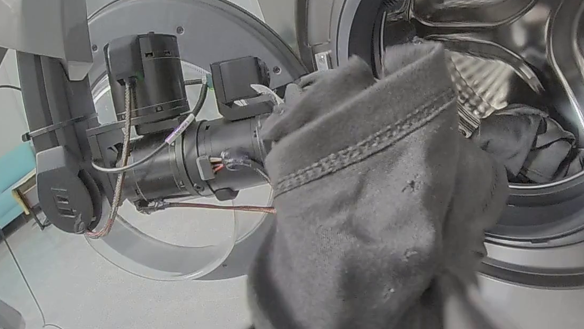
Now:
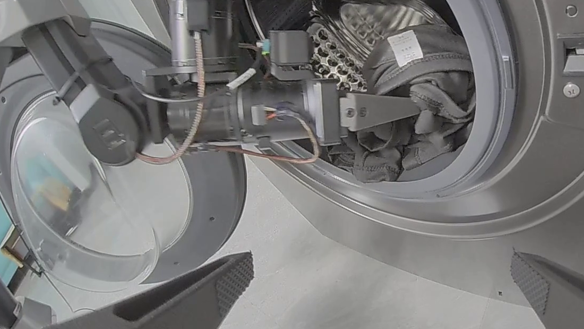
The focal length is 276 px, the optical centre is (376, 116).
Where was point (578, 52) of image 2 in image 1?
out of view
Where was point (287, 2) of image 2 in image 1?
[399, 36]
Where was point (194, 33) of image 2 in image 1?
moved
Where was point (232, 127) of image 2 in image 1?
moved
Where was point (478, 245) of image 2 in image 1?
[560, 297]
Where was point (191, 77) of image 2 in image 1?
moved
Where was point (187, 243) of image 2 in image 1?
[243, 248]
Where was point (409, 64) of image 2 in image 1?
moved
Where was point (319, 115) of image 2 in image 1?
moved
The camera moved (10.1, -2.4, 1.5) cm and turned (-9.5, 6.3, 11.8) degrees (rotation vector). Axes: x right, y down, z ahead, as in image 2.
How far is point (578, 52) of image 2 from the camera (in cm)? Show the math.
In image 1: out of view, so can't triangulate
Depth by eye ≈ 11.1 cm
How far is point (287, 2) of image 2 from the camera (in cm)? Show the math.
In image 1: (399, 36)
Lens distortion: too large to triangulate
Depth by eye ≈ 47.3 cm
